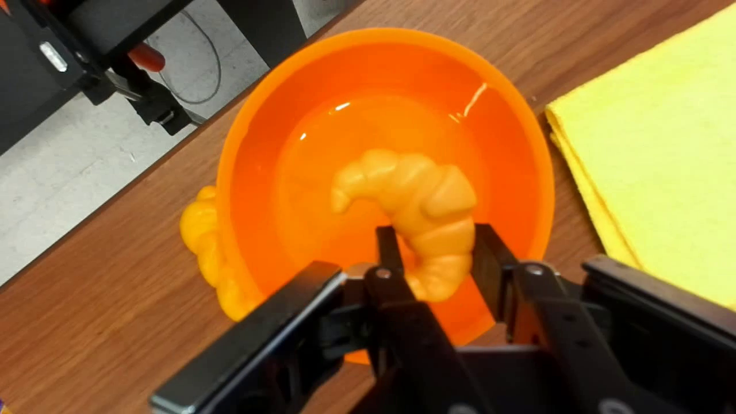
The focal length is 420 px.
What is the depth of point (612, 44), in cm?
23.5
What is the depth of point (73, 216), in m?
0.96
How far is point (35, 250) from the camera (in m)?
0.96
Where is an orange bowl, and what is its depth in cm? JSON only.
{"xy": [384, 88], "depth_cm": 22.9}
